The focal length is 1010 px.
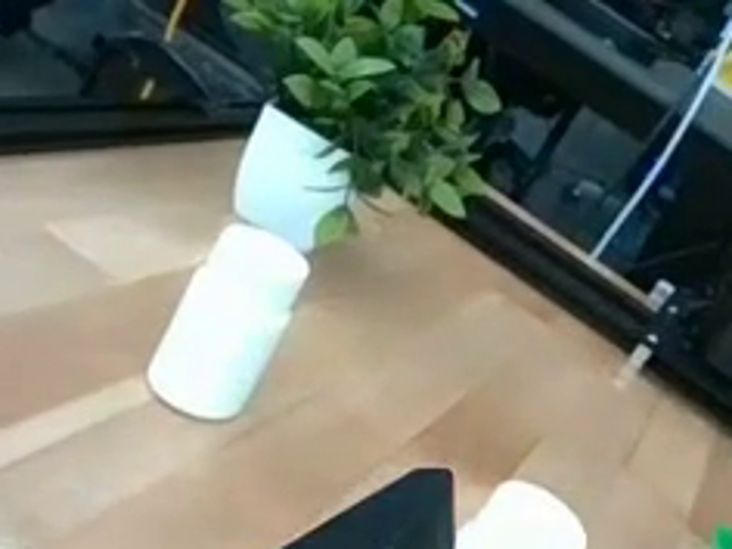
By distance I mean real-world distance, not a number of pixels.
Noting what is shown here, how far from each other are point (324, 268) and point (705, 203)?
62.9 cm

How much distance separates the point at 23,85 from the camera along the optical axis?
2886mm

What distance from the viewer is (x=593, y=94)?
110.6 centimetres

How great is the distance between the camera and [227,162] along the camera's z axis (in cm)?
67.1

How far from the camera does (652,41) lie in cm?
120.1

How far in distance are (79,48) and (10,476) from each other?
122.42 inches

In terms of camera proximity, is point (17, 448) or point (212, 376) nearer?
point (17, 448)

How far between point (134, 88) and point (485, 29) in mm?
564

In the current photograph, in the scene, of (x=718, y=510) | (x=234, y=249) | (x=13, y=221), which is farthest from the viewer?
(x=718, y=510)

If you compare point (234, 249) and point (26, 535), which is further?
point (234, 249)

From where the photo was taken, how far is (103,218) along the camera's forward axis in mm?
527

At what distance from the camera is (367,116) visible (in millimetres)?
571

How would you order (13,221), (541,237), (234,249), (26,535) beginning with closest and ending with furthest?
1. (26,535)
2. (234,249)
3. (13,221)
4. (541,237)

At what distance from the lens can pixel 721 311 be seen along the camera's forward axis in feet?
2.382

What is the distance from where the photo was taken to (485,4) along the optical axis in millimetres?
1133

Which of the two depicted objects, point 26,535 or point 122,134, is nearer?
point 26,535

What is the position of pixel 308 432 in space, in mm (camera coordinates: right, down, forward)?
(-23, 69, 447)

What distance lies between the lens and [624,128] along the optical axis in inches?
43.47

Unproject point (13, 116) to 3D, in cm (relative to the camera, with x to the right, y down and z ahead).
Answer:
(-16.8, -7.7, 54.5)

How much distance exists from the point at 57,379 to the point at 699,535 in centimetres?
34.4

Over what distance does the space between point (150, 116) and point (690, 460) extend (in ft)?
1.299

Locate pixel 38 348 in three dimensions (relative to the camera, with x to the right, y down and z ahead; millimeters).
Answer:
(-119, 29, 409)

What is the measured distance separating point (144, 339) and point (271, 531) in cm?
11.5
